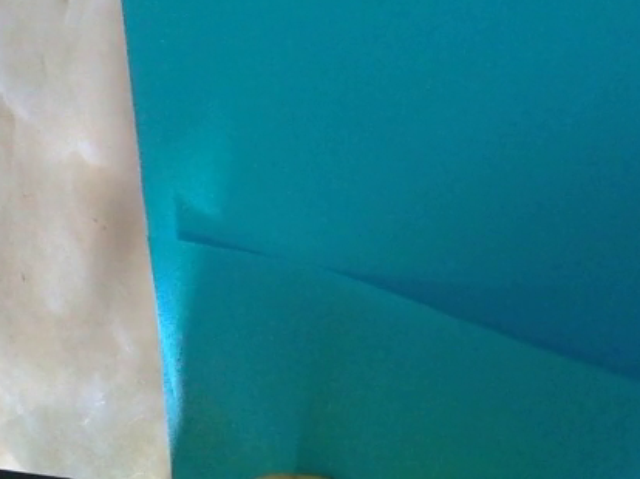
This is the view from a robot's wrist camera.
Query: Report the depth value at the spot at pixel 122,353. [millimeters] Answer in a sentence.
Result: I'd say 119 millimeters.
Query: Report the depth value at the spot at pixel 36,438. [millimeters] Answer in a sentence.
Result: I'd say 155 millimeters.
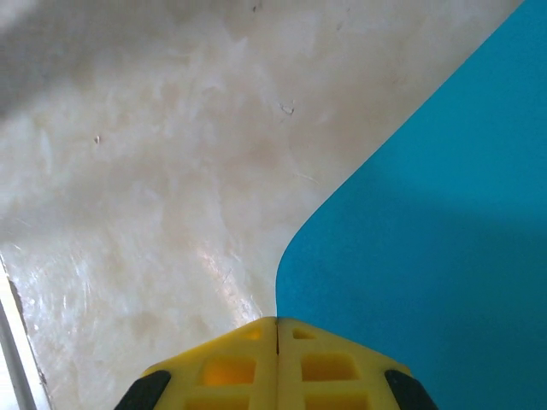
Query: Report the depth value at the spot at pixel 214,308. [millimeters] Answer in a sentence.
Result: I'd say 142 millimeters.
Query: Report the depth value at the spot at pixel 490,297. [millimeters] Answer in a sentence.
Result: I'd say 103 millimeters.
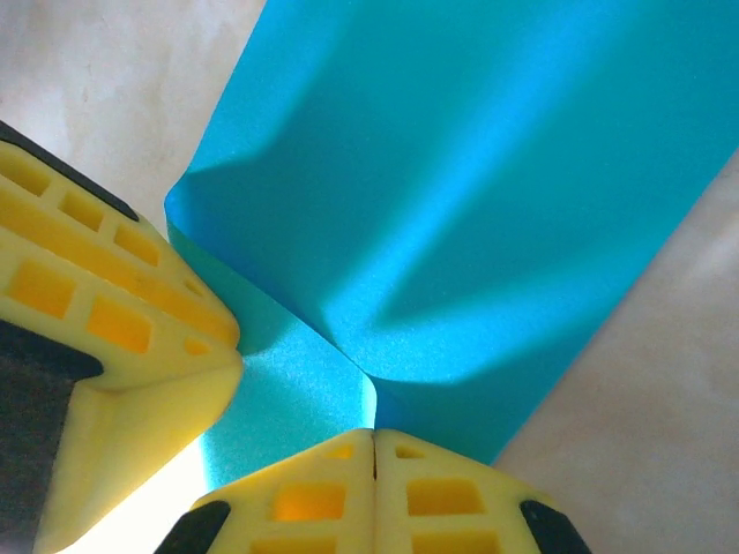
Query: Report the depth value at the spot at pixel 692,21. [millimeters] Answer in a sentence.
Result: I'd say 72 millimeters.
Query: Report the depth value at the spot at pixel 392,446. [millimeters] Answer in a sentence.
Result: I'd say 82 millimeters.
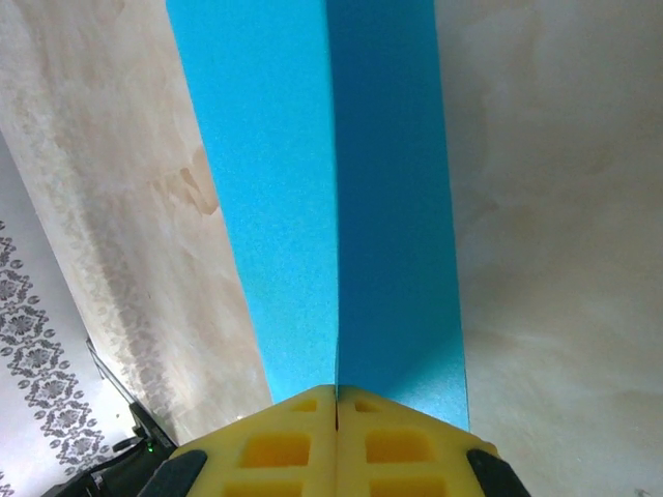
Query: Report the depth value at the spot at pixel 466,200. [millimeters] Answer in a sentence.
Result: I'd say 83 millimeters.
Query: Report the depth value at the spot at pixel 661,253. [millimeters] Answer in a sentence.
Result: I'd say 62 millimeters.
